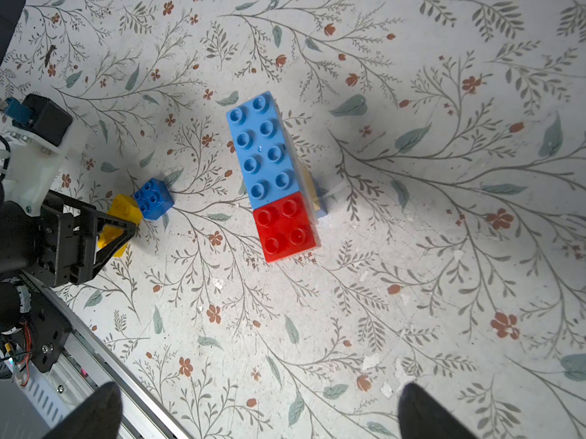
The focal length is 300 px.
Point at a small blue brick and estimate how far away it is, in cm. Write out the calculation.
Position in the image: (155, 201)
Endpoints: (139, 207), (168, 191)
Span in pixels = √((168 - 139)² + (207 - 191)²) = 33 px
Actual span ≈ 3.5 cm
Distance from the camera = focal length × actual span / span in pixels = 300 × 3.5 / 33 = 31.8 cm
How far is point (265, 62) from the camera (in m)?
0.319
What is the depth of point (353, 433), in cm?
25.9
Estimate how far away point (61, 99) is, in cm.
42.7
